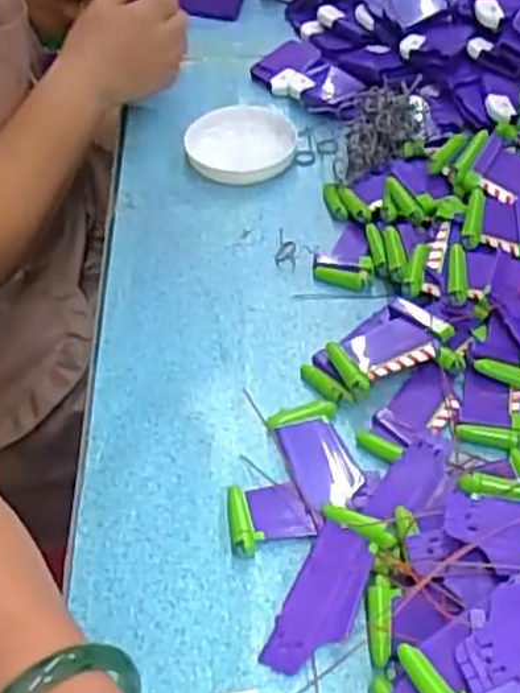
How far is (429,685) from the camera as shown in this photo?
1.135 ft

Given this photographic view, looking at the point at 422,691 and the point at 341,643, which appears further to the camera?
the point at 341,643

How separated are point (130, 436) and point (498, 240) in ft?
0.903

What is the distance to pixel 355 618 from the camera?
1.312ft

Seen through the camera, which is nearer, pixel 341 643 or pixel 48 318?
pixel 341 643

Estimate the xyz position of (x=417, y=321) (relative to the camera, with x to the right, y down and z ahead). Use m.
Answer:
(0.103, -0.016, 0.507)

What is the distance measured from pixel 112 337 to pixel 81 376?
9.22 inches

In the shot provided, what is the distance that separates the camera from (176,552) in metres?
0.441

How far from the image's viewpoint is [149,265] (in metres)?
0.602

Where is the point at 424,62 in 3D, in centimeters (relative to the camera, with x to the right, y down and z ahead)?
(14.5, -24.9, 68.8)

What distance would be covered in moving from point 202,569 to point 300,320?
0.634 ft

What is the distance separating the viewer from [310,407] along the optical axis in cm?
48.9

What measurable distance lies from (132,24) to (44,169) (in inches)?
6.14

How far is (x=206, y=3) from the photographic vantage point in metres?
0.854

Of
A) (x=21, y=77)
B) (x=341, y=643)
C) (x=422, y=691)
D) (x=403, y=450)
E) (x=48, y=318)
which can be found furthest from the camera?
(x=48, y=318)

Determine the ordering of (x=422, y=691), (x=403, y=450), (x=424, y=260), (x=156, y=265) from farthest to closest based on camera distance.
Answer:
1. (x=156, y=265)
2. (x=424, y=260)
3. (x=403, y=450)
4. (x=422, y=691)

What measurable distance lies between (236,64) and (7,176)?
0.301 m

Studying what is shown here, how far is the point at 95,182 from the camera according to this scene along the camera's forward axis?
35.13 inches

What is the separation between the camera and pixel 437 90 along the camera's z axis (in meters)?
0.707

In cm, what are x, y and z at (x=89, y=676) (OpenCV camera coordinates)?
(-6.7, 13.0, 31.4)

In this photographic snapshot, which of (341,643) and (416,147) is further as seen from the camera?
(416,147)

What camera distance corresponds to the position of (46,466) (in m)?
0.848

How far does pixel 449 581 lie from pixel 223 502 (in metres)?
0.141
